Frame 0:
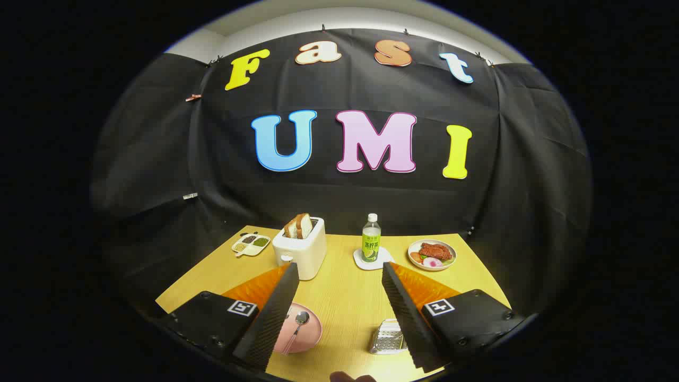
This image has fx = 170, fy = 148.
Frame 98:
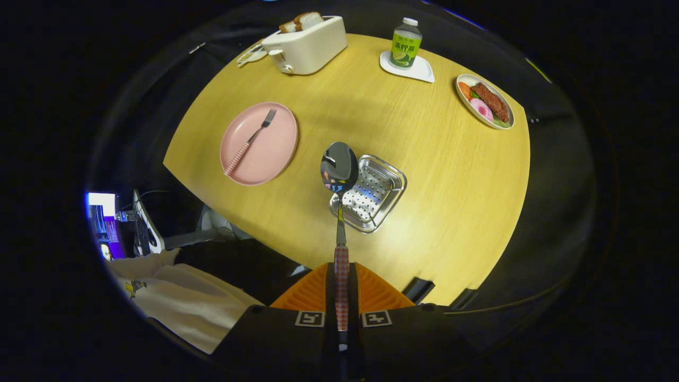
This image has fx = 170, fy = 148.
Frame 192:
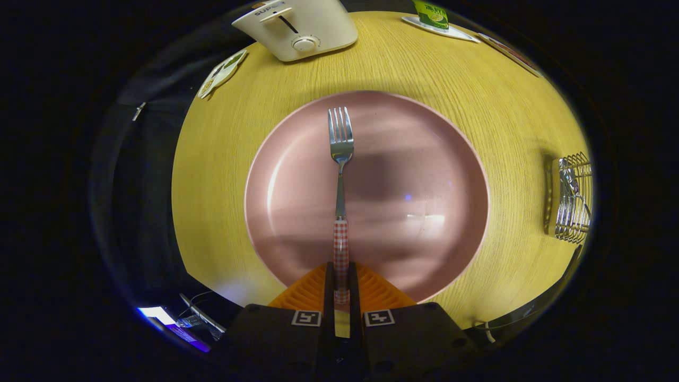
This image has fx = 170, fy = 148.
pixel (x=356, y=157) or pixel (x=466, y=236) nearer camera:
Pixel (x=466, y=236).
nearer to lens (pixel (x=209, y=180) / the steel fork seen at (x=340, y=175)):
The steel fork seen at (x=340, y=175).
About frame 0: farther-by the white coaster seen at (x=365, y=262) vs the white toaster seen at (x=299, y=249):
127 millimetres.
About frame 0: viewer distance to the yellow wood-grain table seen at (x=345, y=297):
426 millimetres.
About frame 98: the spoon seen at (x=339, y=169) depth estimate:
173 millimetres.
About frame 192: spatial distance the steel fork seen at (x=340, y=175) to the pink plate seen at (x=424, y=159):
71 millimetres.
